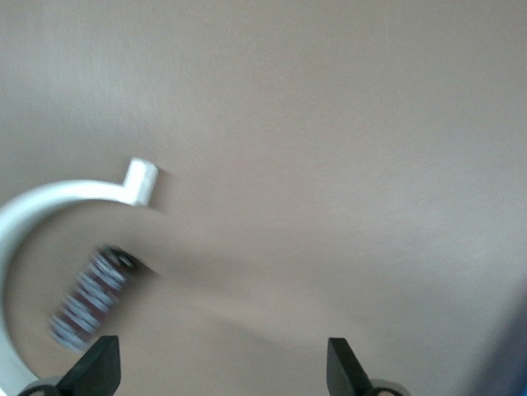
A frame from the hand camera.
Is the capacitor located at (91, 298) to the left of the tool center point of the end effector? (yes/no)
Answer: yes
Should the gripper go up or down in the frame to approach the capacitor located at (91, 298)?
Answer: up
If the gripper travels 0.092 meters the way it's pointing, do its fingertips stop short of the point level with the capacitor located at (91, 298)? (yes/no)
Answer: no
